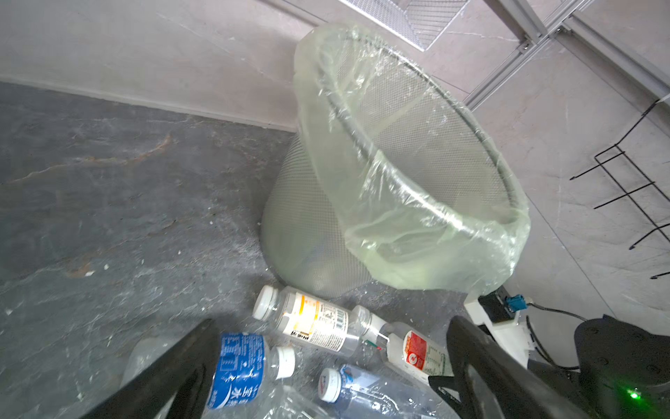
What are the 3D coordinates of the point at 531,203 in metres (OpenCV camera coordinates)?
(0.539, 0.015, 0.646)

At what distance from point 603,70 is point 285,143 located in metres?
0.74

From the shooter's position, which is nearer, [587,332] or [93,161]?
[587,332]

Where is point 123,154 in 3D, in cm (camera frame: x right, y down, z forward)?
(-31.5, -6.0, 34.8)

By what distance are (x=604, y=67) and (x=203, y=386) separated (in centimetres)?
86.2

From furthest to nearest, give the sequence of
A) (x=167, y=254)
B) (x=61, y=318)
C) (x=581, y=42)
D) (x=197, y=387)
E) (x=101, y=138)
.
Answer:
(x=581, y=42), (x=101, y=138), (x=167, y=254), (x=61, y=318), (x=197, y=387)

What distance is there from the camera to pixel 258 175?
1.476 feet

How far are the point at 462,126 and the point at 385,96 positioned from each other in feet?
0.39

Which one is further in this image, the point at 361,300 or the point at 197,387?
the point at 361,300

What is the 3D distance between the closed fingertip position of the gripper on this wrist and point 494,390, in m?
0.05

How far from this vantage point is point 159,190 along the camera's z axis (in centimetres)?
34.9

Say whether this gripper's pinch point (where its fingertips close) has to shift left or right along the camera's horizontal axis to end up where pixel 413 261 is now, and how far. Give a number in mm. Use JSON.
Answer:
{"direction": "right", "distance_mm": 68}

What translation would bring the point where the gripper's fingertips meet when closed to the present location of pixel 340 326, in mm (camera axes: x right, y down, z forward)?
(7, 115, 230)

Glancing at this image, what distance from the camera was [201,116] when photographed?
45.5 cm

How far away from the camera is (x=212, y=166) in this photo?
41.3 cm

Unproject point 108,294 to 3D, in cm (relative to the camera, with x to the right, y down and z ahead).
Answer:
(-25.7, 10.2, 26.6)

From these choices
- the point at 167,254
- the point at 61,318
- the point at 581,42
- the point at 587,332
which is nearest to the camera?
the point at 587,332

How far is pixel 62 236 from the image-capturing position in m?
0.27

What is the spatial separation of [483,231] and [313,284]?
24.2cm

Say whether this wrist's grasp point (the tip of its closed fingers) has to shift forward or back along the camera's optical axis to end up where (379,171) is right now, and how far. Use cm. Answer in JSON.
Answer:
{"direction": "forward", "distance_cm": 6.9}

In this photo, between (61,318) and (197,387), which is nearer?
(197,387)

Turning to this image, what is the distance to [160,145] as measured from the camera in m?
0.39

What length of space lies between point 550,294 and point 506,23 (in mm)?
647

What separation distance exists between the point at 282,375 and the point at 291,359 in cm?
1.8

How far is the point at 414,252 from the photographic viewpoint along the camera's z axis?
19.4cm

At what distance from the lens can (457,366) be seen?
8.9cm

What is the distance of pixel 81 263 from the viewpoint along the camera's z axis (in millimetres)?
268
